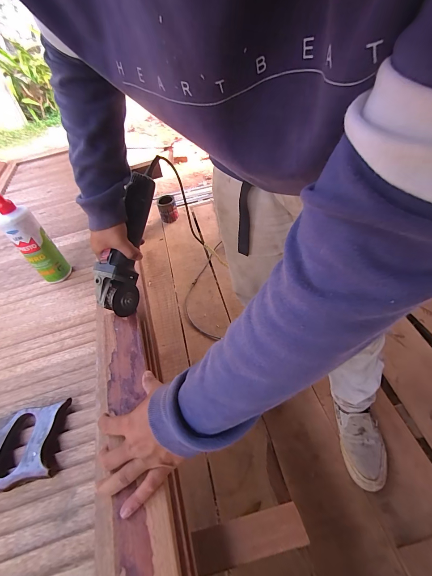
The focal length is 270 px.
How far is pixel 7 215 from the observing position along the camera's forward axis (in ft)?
1.63

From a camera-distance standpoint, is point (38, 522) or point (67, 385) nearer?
point (38, 522)

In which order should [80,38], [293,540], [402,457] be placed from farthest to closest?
[402,457] > [293,540] > [80,38]

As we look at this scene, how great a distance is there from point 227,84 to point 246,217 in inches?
12.36

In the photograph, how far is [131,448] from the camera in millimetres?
320

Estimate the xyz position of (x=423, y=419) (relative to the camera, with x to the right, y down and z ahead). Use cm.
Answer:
(59.7, 38.1, 81.9)

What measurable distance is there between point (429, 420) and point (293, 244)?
93.6cm

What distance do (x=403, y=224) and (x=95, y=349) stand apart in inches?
20.37

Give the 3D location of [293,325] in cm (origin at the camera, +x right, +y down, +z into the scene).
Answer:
(4.7, 2.3, 16.8)

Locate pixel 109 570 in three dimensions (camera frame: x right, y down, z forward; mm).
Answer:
(-120, 316, 304)

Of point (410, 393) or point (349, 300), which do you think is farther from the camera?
point (410, 393)

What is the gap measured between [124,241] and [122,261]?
0.139 ft

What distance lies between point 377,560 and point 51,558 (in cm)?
69.2

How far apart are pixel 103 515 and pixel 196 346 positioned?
0.70 metres

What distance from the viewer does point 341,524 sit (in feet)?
2.21

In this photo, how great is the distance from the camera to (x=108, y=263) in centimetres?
46.7

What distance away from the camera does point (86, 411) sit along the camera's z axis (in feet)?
1.42

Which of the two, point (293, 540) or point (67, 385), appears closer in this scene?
point (293, 540)

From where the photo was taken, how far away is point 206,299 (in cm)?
117.3

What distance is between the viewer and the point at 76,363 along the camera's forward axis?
19.32 inches

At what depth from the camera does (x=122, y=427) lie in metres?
0.33

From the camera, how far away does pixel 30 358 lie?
1.656 ft

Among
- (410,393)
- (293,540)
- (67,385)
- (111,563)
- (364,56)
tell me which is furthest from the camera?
(410,393)
